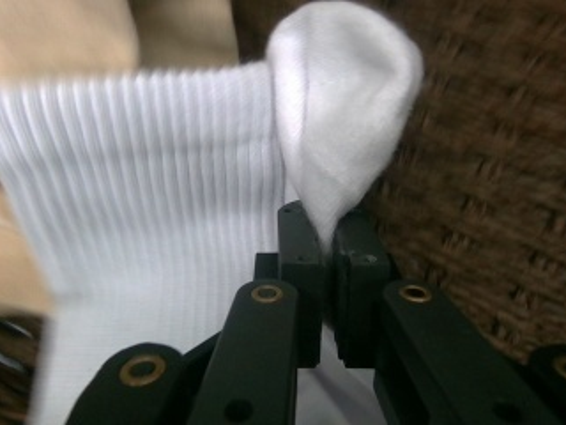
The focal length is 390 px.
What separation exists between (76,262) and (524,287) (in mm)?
133

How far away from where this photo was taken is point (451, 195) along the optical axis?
11.9cm

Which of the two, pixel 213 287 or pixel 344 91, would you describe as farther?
pixel 213 287

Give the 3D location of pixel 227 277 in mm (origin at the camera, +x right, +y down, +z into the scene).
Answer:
(-17, 20, 117)

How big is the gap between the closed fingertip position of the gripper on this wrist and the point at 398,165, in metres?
0.037

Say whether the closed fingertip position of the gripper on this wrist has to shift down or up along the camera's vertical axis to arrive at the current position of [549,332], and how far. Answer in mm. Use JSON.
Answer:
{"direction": "down", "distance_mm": 28}

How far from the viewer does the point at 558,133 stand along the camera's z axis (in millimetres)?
113

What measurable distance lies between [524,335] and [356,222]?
72 millimetres

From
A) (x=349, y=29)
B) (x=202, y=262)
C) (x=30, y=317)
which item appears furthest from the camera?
(x=30, y=317)

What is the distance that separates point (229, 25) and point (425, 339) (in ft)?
0.319

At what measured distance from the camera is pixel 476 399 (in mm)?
49

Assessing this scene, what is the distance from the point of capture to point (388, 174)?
122 millimetres

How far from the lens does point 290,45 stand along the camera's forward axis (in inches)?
3.63

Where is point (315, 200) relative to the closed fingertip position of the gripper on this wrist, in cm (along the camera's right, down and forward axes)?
(-0.2, -1.1, -2.1)

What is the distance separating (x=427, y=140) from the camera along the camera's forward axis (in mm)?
119

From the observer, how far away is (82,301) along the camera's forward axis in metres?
0.114

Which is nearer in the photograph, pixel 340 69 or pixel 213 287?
pixel 340 69

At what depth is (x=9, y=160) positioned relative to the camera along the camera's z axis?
0.290ft

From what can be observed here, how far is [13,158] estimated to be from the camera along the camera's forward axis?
0.290 feet

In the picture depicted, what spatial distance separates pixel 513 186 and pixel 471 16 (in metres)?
0.053

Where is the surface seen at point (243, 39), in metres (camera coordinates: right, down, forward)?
(-0.012, -0.054, 0.121)

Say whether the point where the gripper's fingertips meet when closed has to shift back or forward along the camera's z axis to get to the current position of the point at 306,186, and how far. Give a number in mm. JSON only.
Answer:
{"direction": "back", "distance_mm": 20}

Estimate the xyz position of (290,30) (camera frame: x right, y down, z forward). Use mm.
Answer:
(2, -44, 92)

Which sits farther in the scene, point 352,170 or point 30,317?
point 30,317

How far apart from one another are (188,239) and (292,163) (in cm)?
4.0

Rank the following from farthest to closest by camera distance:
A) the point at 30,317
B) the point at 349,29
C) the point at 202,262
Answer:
the point at 30,317
the point at 202,262
the point at 349,29

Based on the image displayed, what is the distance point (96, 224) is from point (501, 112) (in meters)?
0.121
